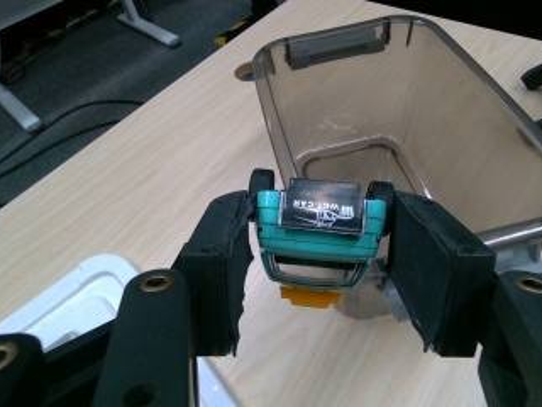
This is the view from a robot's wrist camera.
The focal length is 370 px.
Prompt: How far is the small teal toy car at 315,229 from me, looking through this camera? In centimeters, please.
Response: about 10.0 centimeters

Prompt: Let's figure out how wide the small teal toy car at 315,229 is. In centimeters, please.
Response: about 3.6 centimeters

